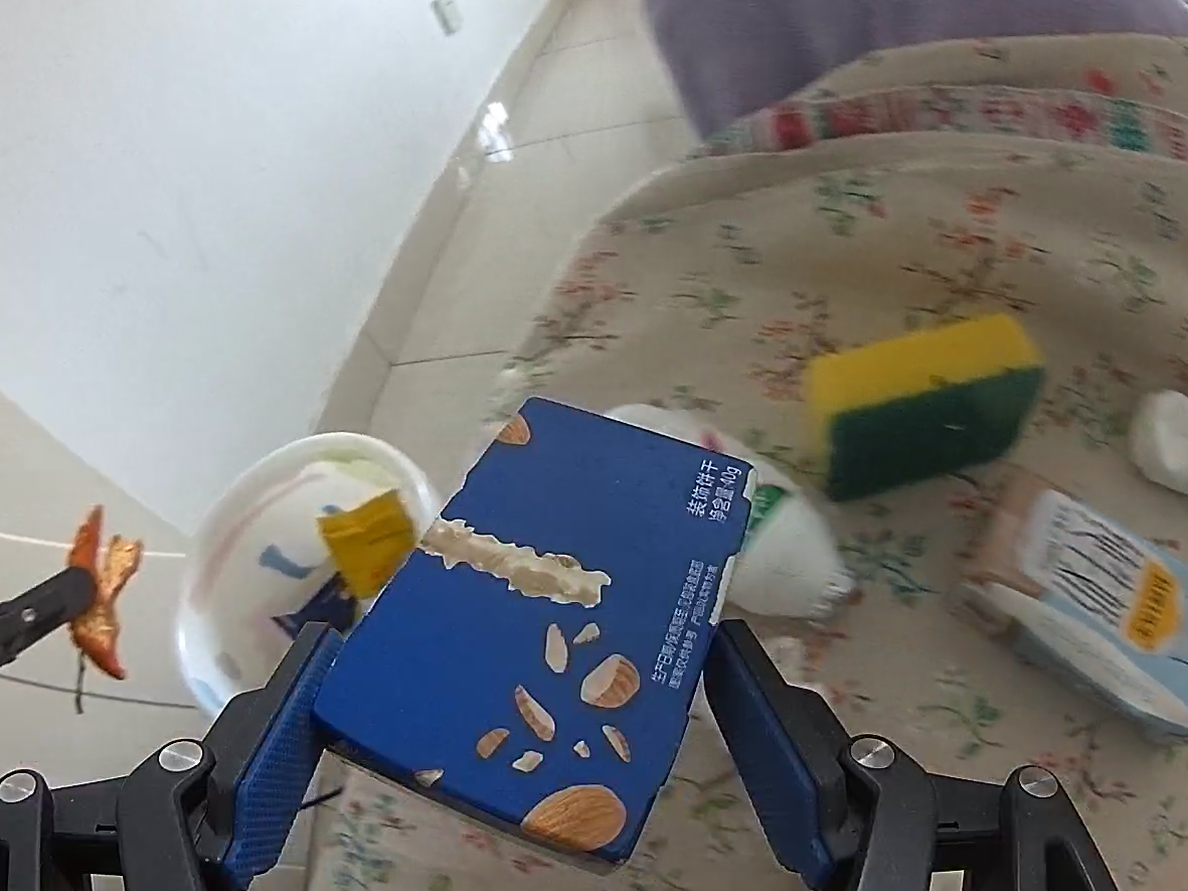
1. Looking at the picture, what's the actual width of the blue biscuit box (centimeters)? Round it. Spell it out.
Five centimetres
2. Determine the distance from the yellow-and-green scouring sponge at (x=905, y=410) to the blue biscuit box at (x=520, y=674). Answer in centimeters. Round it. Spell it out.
Fifteen centimetres
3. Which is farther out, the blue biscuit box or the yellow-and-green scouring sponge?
The yellow-and-green scouring sponge
